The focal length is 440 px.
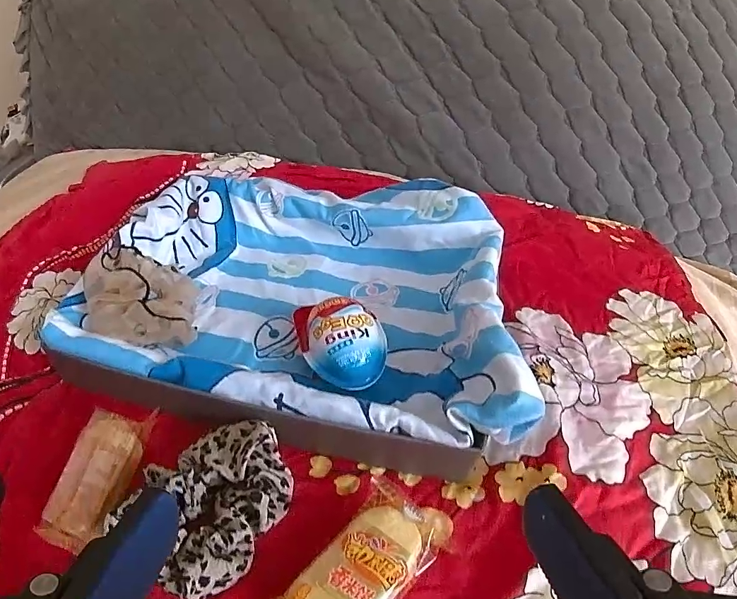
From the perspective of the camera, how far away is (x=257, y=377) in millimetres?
233

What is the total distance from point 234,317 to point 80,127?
603 millimetres

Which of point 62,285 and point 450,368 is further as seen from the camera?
point 62,285

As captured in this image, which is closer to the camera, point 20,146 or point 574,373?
point 574,373

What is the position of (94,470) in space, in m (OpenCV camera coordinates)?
(-0.153, 0.090, 0.193)

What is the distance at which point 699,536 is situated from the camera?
0.19 metres

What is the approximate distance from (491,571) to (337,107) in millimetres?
567

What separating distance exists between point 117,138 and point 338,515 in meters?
0.70

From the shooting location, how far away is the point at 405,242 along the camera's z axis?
37.0 centimetres

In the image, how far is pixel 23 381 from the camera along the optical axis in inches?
10.20

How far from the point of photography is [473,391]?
229mm

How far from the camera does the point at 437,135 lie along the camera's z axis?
0.56 m

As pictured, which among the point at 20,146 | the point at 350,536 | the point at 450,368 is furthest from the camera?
the point at 20,146

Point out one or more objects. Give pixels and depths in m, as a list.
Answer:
- printed cake pack (350, 587): 0.160 m

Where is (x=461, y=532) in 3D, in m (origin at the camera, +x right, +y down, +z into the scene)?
(0.051, 0.122, 0.204)

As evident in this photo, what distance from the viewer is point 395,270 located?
0.37m

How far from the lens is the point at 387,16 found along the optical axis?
493 mm

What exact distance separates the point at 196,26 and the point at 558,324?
2.034 ft
